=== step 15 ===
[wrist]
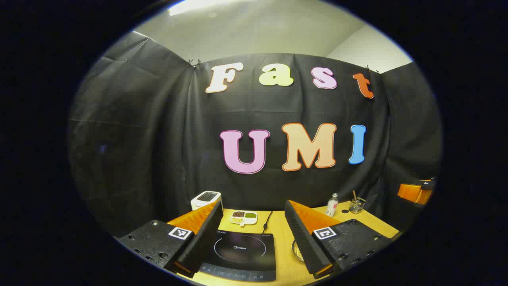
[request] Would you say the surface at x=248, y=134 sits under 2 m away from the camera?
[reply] yes
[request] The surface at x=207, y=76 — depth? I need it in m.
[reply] 0.822 m
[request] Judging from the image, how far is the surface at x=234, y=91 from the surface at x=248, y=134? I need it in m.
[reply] 0.352 m
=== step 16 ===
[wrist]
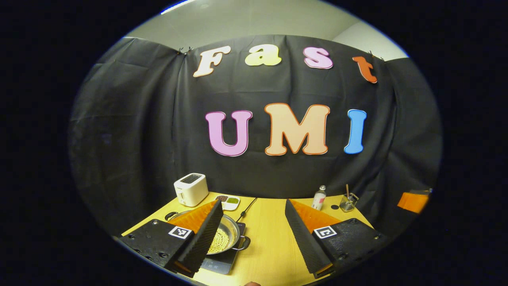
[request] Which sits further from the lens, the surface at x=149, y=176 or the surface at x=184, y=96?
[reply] the surface at x=184, y=96
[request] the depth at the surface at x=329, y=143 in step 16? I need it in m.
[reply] 0.624 m
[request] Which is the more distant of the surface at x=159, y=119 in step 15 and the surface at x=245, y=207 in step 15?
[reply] the surface at x=245, y=207 in step 15
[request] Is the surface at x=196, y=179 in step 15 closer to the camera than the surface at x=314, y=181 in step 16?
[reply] no
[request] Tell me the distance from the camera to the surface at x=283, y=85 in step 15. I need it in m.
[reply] 0.729 m
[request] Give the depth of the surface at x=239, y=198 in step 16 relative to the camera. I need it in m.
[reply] 0.724 m
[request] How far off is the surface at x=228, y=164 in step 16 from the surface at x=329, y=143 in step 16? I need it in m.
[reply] 0.616 m
